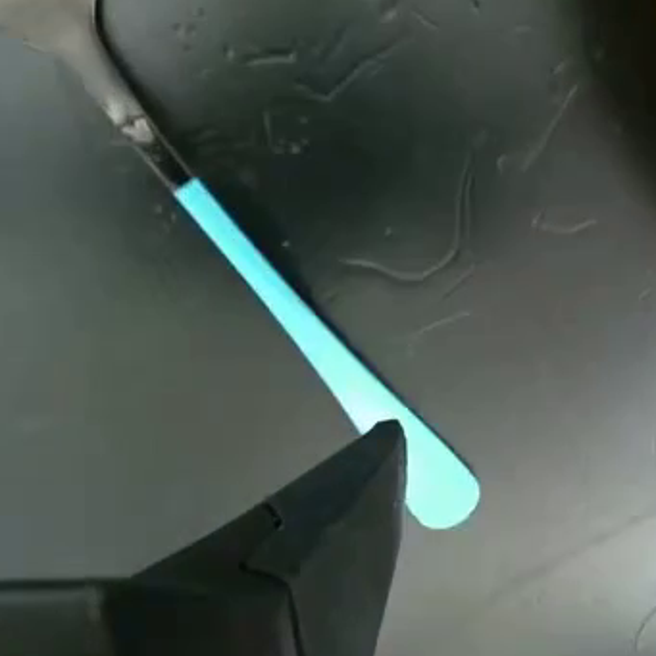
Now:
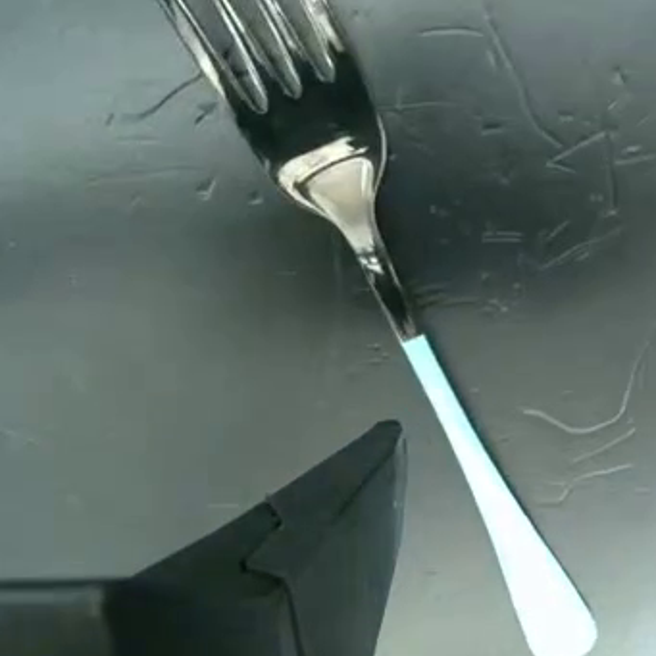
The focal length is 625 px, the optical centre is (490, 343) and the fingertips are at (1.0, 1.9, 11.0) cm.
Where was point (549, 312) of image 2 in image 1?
[346, 146]
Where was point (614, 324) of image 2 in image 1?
[424, 151]
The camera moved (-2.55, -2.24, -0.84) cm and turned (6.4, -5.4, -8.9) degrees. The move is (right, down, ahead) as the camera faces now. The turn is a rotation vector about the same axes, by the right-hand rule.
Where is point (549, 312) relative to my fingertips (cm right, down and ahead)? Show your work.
In image 1: (346, 146)
Lens distortion: small
Without the rotation = (346, 146) rotated by (-6.4, 5.4, 8.9) degrees = (435, 208)
Parallax in x = 435 - 549 = -114 px
Pixels from centre = 435 - 490 = -55 px
Depth = (focal length * move right - pixels from centre * move ahead) / parallax = (625 * (-2.55) - (-55) * (-0.84)) / (-114) = (-1593.75 - 46.2) / (-114) = -1639.95 / (-114) = 14.4 cm
Right of the camera = (x - centre x) * depth / focal length = (549 - 490) * 14.4 / 625 = 1.4 cm
Down from the camera = (y - centre y) * depth / focal length = (312 - 343) * 14.4 / 625 = -0.7 cm
From the fingertips = (right, down, depth) - fingertips = (1.4, -0.7, 14.4) - (1.0, 1.9, 11.0) = (0.4, -2.6, 3.4) cm
Is that point where the fingertips would close? no
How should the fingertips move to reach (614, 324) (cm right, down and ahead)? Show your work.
In image 1: (424, 151)
Lens distortion: small
Without the rotation = (424, 151) rotated by (-6.4, 5.4, 8.9) degrees = (508, 222)
Parallax in x = 508 - 614 = -106 px
Pixels from centre = 508 - 490 = 18 px
Depth = (focal length * move right - pixels from centre * move ahead) / parallax = (625 * (-2.55) - 18 * (-0.84)) / (-106) = (-1593.75 - (-15.12)) / (-106) = -1578.63 / (-106) = 14.9 cm
Right of the camera = (x - centre x) * depth / focal length = (614 - 490) * 14.9 / 625 = 3.0 cm
Down from the camera = (y - centre y) * depth / focal length = (324 - 343) * 14.9 / 625 = -0.5 cm
From the fingertips = (right, down, depth) - fingertips = (3.0, -0.5, 14.9) - (1.0, 1.9, 11.0) = (2.0, -2.4, 3.9) cm
Is that point where the fingertips would close? no
